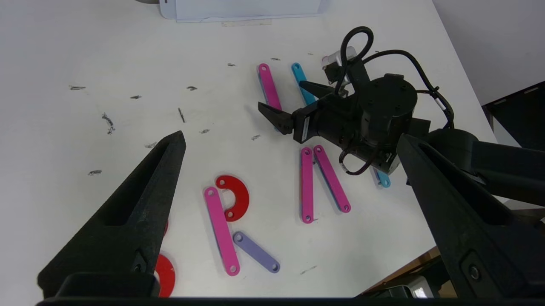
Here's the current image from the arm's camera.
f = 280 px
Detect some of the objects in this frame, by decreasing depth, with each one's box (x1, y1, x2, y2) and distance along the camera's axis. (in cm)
- blue plastic strip: [373, 167, 391, 188]; 53.2 cm
- blue plastic strip: [291, 62, 316, 105]; 52.9 cm
- pink plastic strip: [258, 63, 282, 110]; 48.9 cm
- pink plastic strip: [314, 145, 351, 213]; 48.3 cm
- pink plastic strip: [301, 147, 314, 224]; 48.0 cm
- red curved plastic piece: [216, 175, 249, 222]; 42.1 cm
- purple plastic strip: [233, 231, 280, 273]; 40.8 cm
- pink plastic strip: [204, 187, 240, 276]; 39.6 cm
- red curved plastic piece: [155, 254, 175, 298]; 36.1 cm

